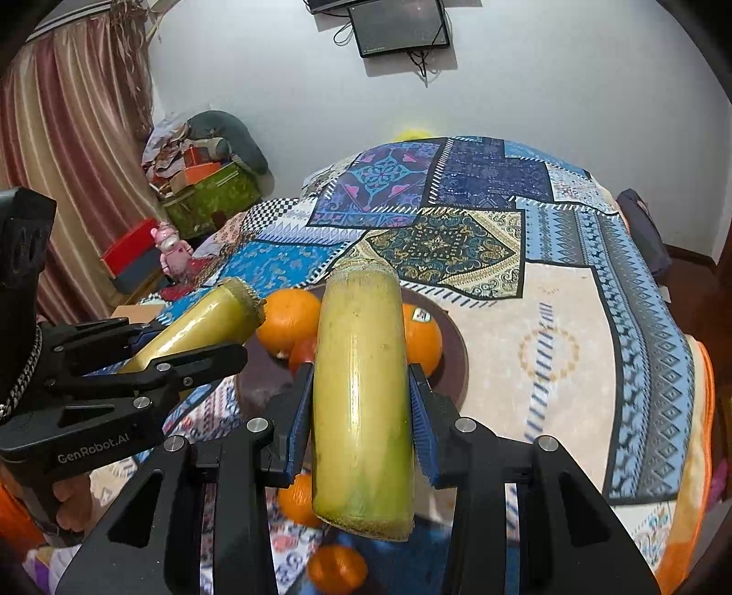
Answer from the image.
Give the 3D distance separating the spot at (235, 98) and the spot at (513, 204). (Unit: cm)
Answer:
165.3 centimeters.
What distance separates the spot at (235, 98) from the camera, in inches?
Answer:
47.7 inches.
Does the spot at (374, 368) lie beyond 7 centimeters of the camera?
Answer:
Yes.
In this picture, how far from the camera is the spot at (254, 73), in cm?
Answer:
107.8 centimeters.
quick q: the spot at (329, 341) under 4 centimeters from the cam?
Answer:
No.
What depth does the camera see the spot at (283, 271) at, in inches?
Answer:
15.6 inches.
